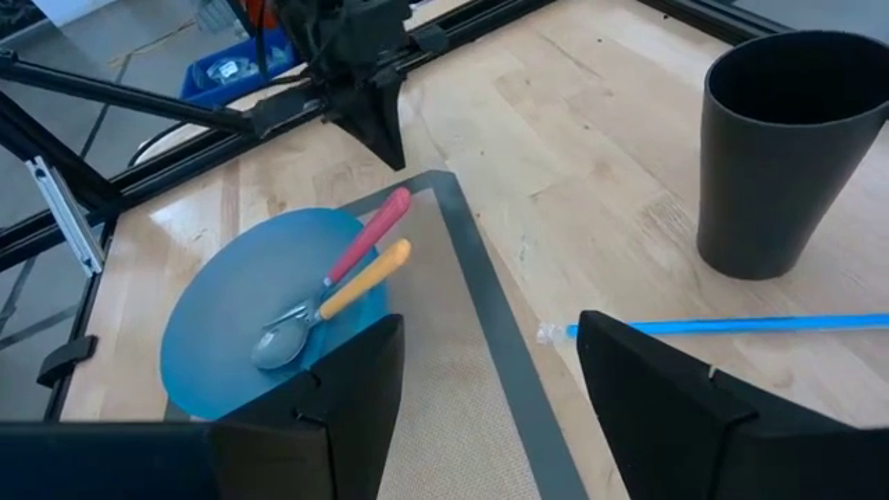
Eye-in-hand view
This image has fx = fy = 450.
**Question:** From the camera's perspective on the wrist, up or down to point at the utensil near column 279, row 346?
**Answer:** Down

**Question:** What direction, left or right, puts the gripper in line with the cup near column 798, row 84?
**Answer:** Right

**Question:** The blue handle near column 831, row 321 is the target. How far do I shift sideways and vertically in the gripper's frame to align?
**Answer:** Right 211 millimetres, down 71 millimetres

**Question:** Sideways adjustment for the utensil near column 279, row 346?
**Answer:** Left 142 millimetres

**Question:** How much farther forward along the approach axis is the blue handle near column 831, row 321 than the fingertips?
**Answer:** 131 millimetres

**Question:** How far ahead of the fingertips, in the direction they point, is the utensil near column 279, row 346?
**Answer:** 209 millimetres

